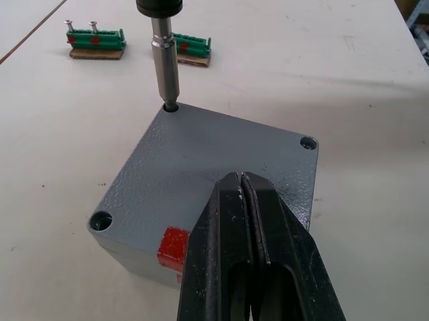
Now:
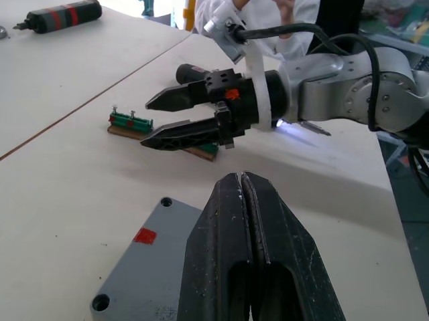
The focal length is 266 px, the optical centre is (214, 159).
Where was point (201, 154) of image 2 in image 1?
[192, 60]
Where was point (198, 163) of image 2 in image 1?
[191, 72]
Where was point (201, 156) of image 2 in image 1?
[192, 63]
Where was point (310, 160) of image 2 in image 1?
[322, 45]
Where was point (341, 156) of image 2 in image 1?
[357, 35]
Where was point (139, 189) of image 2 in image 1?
[126, 115]
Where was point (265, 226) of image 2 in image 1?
on the gripper
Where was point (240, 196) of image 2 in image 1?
on the gripper
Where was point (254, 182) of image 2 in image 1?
on the gripper
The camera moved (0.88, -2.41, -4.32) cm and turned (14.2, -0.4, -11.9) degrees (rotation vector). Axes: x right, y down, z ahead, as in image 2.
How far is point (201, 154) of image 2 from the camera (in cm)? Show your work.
In image 1: (192, 60)
Lens distortion: small
Corrected for the turn = (192, 60) rotated by (-14.2, 0.4, 11.9) degrees = (208, 128)
Parallax in y = 128 - 154 = -26 px
Pixels from centre = 128 - 159 = -31 px
Depth = (focal length · move down - pixels from centre · move ahead) / parallax = (266 · (-2.41) - (-31) · (-4.32)) / (-26) = (-641.06 - 133.92) / (-26) = -774.98 / (-26) = 29.8 cm
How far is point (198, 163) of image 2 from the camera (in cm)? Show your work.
In image 1: (191, 72)
Lens distortion: small
Corrected for the turn = (191, 72) rotated by (-14.2, 0.4, 11.9) degrees = (205, 138)
Parallax in y = 138 - 163 = -25 px
Pixels from centre = 138 - 159 = -21 px
Depth = (focal length · move down - pixels from centre · move ahead) / parallax = (266 · (-2.41) - (-21) · (-4.32)) / (-25) = (-641.06 - 90.72) / (-25) = -731.78 / (-25) = 29.3 cm
